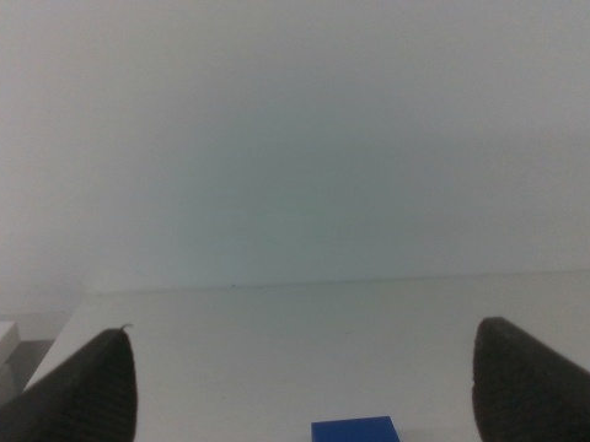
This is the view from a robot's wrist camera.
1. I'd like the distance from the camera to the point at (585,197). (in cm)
63.9 cm
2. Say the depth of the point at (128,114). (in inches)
22.9 in
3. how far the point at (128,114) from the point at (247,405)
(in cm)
32.2 cm
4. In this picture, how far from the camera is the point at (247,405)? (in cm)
45.2 cm
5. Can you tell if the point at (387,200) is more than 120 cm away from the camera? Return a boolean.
false
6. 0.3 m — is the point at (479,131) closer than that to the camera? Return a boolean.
false
